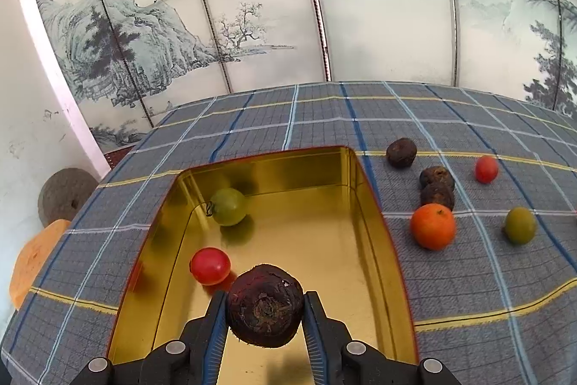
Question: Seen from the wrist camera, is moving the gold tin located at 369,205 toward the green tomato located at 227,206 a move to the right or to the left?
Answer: left

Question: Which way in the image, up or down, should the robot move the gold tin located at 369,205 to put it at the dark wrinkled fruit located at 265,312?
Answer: down

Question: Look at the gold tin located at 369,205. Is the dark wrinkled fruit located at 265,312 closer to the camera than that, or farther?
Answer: closer

